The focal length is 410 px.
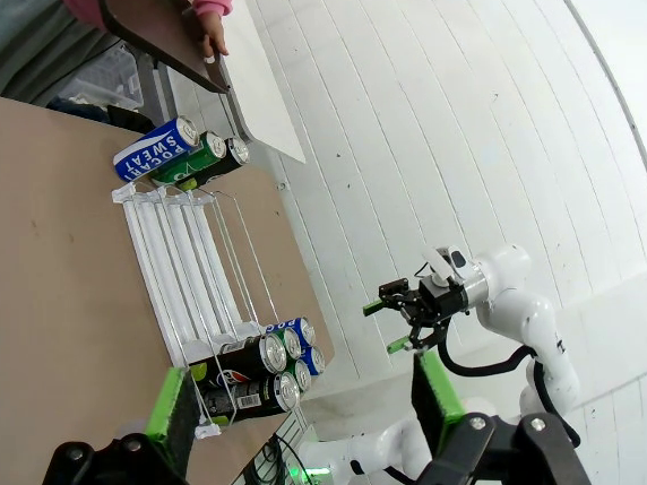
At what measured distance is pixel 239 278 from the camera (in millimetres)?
811

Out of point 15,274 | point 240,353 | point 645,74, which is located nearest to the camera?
point 15,274

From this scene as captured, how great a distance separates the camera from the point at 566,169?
6.040 ft

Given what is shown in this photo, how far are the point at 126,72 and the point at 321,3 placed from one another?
118.7 cm

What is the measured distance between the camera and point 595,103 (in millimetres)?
1769

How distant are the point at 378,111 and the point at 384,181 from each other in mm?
374

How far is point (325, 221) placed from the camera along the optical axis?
2.187 m

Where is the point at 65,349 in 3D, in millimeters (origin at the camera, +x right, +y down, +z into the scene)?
(-283, 118, 378)

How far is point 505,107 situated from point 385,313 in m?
1.253

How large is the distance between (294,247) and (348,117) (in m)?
1.176

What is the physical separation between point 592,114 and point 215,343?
2140 millimetres

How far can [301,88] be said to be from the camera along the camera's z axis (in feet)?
7.116

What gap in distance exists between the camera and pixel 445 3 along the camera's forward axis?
192.8 centimetres

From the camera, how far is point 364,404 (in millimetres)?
2179

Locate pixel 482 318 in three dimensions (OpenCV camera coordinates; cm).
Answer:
(31.1, 14.8, 75.4)

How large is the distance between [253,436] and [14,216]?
521mm

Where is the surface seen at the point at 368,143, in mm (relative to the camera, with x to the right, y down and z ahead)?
(235, -520, 2099)

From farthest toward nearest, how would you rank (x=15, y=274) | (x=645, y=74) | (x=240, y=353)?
(x=645, y=74), (x=240, y=353), (x=15, y=274)

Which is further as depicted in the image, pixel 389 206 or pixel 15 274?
pixel 389 206

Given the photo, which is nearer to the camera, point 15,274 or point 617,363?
point 15,274

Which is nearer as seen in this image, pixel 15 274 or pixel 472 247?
pixel 15 274

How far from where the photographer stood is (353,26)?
81.11 inches

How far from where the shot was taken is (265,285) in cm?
90.8
